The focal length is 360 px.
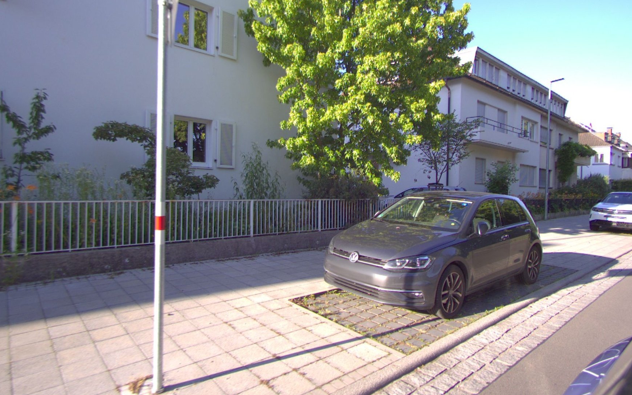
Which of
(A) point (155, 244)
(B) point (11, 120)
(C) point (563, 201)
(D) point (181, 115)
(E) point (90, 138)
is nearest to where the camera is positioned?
(A) point (155, 244)

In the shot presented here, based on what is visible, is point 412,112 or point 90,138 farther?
point 412,112

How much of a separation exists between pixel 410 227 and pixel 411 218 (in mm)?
547

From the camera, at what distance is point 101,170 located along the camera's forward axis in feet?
25.6

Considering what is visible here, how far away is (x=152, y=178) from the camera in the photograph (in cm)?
686

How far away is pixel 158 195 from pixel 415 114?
6.22m

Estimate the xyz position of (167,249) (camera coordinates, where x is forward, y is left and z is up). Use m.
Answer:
(6.19, 2.57, -0.86)

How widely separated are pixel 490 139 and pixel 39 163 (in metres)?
19.2

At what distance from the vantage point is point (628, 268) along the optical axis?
7.60m

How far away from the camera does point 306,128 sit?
9.39 meters

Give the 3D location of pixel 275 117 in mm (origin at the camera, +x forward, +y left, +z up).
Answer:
(10925, 1241, 2336)

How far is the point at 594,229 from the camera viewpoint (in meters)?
14.8

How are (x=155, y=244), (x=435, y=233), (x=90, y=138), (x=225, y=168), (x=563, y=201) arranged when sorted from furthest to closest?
(x=563, y=201) > (x=225, y=168) > (x=90, y=138) > (x=155, y=244) > (x=435, y=233)

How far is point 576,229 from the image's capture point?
47.3 ft

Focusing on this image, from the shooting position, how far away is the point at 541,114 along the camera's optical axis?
26.4 meters

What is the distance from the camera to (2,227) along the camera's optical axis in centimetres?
509

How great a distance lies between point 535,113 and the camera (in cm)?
2559

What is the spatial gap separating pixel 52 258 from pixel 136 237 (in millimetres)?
1212

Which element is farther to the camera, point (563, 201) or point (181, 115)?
point (563, 201)

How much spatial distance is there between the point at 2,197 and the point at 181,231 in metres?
2.77

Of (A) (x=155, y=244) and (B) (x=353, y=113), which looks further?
(B) (x=353, y=113)

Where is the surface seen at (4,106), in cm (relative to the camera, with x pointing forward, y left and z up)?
(566, 504, 142)

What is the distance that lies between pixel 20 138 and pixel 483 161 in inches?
826
